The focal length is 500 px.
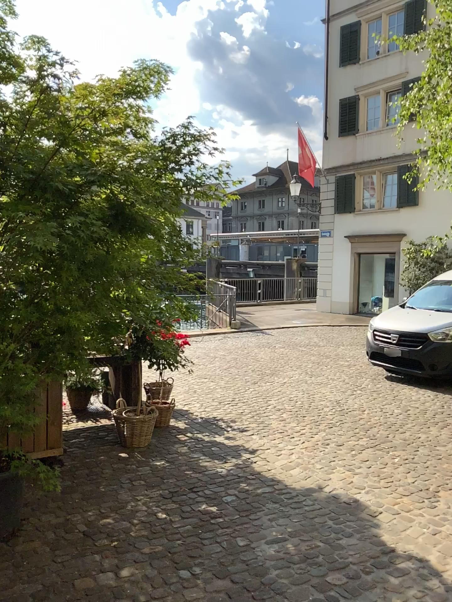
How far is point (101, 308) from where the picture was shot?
315 cm

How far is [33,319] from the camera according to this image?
2.90 meters

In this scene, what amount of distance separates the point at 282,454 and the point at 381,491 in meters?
1.00

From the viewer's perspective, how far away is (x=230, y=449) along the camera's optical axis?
4.50 m

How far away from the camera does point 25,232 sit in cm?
239

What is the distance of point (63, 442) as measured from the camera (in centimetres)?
466

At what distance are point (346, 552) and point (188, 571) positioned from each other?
885 millimetres

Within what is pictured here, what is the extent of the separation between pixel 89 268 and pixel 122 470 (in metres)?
1.84

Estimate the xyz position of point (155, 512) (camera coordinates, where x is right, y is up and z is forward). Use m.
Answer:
(-0.47, -1.39, 3.25)

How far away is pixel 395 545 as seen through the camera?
2875 mm

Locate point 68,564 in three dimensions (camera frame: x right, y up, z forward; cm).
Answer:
(-84, -140, 264)

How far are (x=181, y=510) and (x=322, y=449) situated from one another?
5.39ft

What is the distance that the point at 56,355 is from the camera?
3107mm

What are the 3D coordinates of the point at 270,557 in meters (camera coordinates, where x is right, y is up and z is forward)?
(0.24, -1.41, 2.73)

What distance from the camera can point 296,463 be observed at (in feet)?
13.6

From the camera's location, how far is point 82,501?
3.40 meters
